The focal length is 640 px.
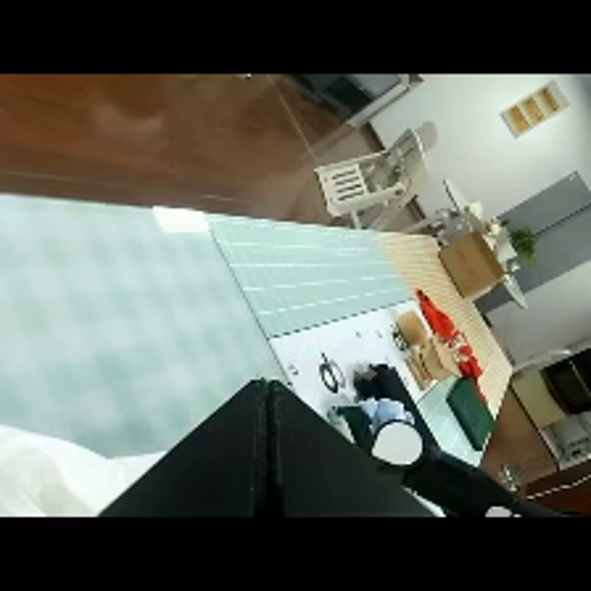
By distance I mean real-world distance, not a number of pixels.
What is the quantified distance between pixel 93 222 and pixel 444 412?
1.22 metres

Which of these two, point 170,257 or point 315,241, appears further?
point 315,241

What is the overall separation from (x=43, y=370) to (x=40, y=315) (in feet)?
0.23

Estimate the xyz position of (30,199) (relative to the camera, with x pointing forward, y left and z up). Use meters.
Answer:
(0.764, 0.296, 0.129)

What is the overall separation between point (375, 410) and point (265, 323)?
0.26 meters

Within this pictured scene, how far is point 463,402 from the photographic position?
6.198ft

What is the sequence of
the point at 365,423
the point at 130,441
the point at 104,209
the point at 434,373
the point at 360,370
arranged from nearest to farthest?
1. the point at 130,441
2. the point at 104,209
3. the point at 365,423
4. the point at 360,370
5. the point at 434,373

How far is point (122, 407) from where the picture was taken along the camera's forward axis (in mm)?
711

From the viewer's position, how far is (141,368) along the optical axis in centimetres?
77.3

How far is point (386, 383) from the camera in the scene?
4.398ft

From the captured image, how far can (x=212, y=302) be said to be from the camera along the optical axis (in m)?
1.00

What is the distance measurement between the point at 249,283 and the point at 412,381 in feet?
2.33

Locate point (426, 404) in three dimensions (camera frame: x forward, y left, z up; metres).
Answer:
(1.654, -0.395, -0.260)

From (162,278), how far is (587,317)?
6800 millimetres

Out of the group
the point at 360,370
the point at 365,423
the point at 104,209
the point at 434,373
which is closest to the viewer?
the point at 104,209

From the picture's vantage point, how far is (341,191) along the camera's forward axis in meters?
5.22

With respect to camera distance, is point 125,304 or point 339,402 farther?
point 339,402

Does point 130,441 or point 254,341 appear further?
point 254,341

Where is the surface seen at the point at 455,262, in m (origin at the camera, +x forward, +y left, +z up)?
(3.211, -0.915, 0.219)

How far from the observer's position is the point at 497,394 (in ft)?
8.16

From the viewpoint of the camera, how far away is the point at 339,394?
1.23 metres

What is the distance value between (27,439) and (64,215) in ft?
1.07

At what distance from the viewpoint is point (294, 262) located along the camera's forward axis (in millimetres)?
1400
